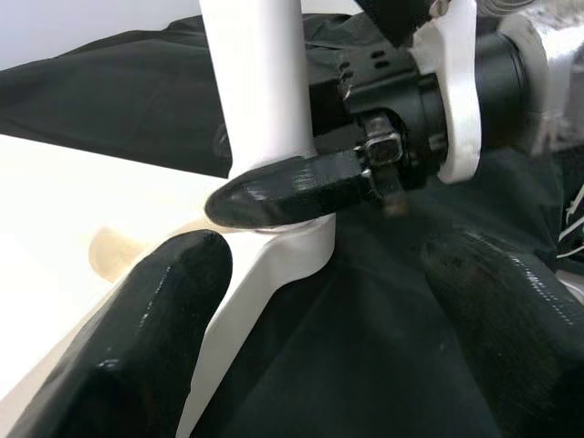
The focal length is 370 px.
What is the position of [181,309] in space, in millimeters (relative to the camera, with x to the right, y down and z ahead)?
(-21, 17, 70)

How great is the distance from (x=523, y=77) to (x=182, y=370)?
0.453 feet

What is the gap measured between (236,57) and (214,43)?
0.042ft

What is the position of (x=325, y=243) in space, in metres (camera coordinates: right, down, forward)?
(0.017, 0.014, 0.207)

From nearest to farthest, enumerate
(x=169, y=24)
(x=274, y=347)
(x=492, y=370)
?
(x=492, y=370) < (x=274, y=347) < (x=169, y=24)

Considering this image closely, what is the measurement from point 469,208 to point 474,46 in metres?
0.162

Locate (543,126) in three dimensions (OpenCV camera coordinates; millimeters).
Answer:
(86, -32, 127)

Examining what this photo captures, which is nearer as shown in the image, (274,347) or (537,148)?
(537,148)

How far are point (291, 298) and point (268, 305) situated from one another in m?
0.014

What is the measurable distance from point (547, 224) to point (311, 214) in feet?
0.634

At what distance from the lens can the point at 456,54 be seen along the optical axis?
120 mm

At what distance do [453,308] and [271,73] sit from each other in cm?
11.0

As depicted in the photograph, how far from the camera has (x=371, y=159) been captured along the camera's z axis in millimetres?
133

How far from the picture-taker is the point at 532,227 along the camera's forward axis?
0.806 feet

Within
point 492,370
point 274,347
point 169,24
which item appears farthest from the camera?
point 169,24

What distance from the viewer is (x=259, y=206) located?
0.140 metres

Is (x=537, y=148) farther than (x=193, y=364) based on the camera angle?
Yes

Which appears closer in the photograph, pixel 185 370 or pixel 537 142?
pixel 185 370

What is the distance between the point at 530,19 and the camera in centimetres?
12.1

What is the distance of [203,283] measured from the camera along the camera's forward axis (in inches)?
3.24

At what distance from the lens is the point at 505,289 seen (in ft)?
0.224

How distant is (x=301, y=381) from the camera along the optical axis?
18.0 cm

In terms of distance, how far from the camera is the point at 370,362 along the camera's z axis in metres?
0.188
